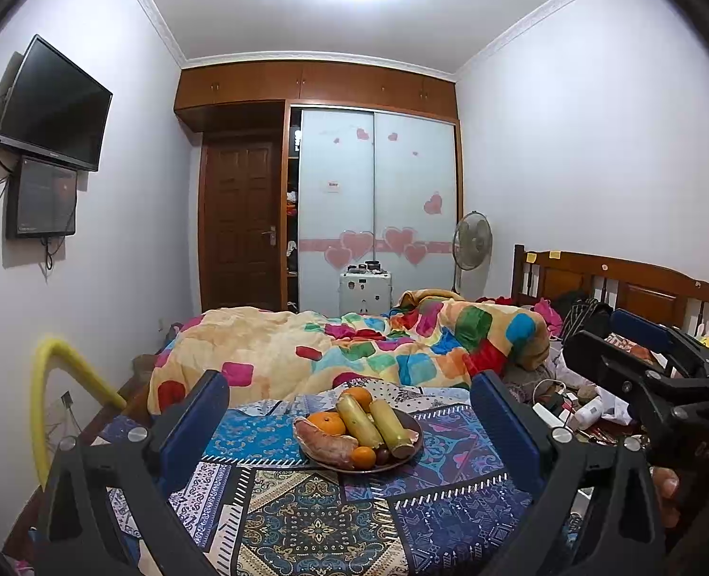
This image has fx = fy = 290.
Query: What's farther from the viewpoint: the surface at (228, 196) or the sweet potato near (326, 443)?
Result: The surface at (228, 196).
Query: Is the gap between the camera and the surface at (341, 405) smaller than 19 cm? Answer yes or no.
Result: No.
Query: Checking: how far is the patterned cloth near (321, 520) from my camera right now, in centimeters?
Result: Roughly 26.4 cm.
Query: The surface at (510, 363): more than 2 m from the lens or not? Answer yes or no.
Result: No.
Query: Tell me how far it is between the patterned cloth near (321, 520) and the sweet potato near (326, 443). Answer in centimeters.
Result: Roughly 11.8 cm.
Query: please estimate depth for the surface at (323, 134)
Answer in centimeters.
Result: Roughly 217.3 cm.
